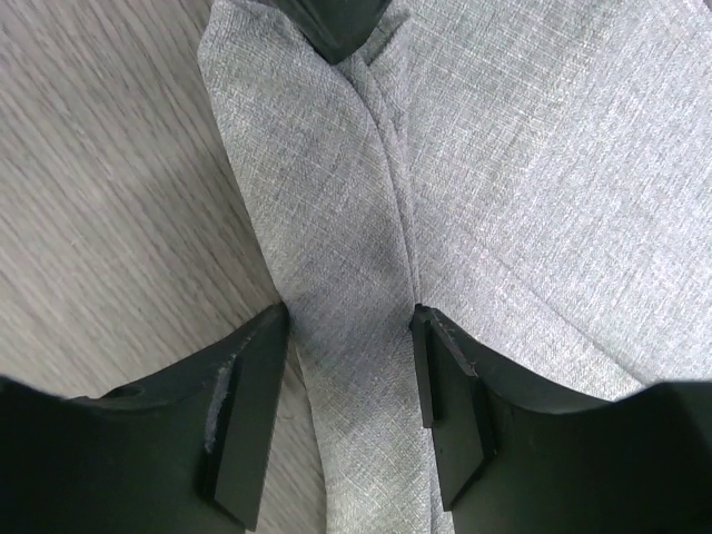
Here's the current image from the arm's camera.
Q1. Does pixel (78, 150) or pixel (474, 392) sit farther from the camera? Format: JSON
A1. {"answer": "pixel (78, 150)"}

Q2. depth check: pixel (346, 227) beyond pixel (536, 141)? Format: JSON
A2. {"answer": false}

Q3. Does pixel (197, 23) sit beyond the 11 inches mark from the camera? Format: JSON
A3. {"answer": false}

